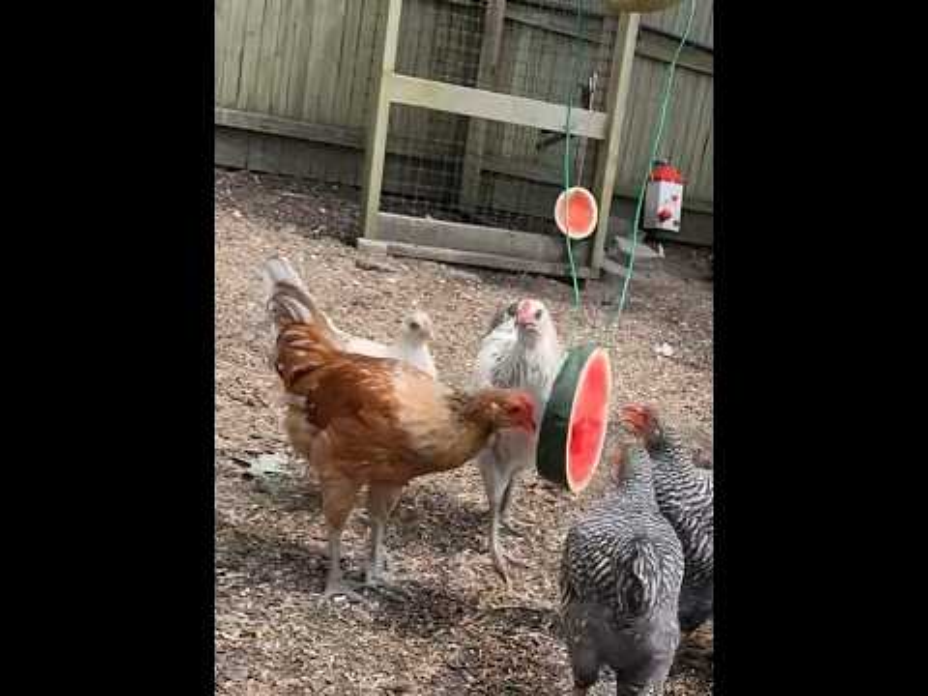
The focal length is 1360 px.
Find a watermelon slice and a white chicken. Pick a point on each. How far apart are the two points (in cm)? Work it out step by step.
Watermelon slice: at (575, 418), depth ≈ 169.7 cm
White chicken: at (524, 370), depth ≈ 199.3 cm
Gap in the image plane ≈ 7.5 cm
Depth gap = 199.3 - 169.7 = 29.6 cm
Distance = √(gap in the image plane² + depth gap²) = √(7.5² + 29.6²) = 30.5 cm
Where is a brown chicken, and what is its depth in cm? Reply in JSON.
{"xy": [376, 428], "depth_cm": 187.0}
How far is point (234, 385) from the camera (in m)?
2.25
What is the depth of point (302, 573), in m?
2.00
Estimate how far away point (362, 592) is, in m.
1.98
